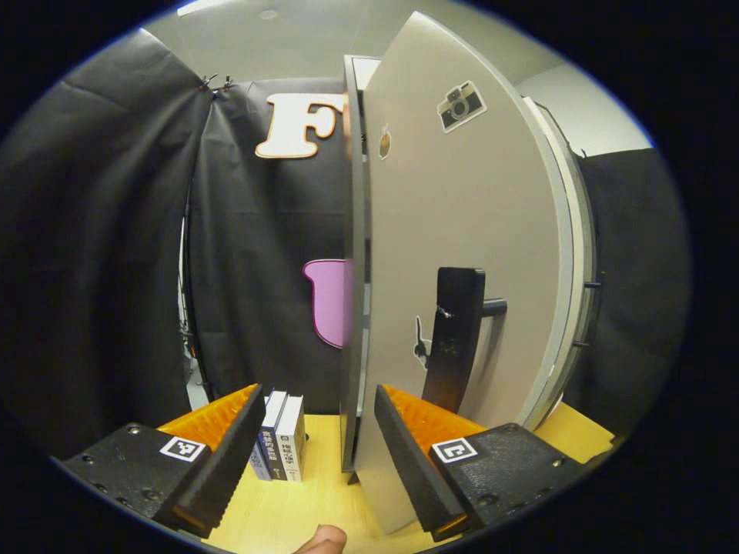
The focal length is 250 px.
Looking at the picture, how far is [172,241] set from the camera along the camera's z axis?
45.4 centimetres

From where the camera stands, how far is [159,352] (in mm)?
410

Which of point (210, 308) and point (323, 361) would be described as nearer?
point (210, 308)

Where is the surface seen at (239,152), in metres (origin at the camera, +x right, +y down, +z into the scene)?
(-0.360, -0.425, 0.565)

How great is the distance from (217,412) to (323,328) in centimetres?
60.1

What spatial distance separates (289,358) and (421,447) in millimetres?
676

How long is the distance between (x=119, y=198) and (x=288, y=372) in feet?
2.306

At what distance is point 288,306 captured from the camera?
0.652 m

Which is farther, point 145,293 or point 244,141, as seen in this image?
point 244,141

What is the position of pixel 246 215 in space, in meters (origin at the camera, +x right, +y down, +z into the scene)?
(-0.327, -0.196, 0.590)

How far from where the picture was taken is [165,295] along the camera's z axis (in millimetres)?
437

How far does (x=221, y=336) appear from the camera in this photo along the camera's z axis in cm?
56.1

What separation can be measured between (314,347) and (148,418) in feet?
1.831

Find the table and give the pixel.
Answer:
[309,508]

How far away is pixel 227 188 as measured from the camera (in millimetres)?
560

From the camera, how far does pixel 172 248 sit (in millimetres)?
456

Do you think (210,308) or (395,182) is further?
(210,308)

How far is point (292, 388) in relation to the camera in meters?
0.685
